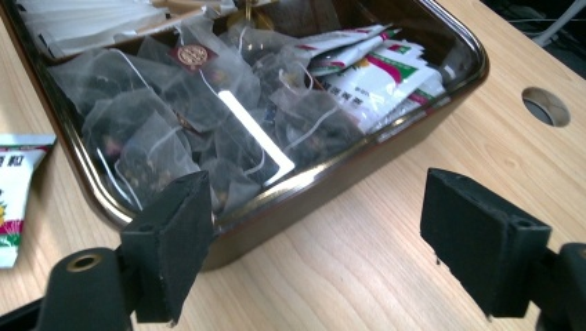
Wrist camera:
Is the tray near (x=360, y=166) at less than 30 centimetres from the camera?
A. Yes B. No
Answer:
A. Yes
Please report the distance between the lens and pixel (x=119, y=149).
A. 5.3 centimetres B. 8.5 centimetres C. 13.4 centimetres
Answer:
C. 13.4 centimetres
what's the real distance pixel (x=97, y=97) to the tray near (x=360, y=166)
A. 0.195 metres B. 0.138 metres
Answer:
B. 0.138 metres
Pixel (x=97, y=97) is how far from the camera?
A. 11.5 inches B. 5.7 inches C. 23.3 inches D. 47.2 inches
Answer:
B. 5.7 inches
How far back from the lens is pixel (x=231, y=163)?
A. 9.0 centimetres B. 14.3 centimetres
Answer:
B. 14.3 centimetres
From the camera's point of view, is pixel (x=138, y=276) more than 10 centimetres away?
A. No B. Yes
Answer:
A. No
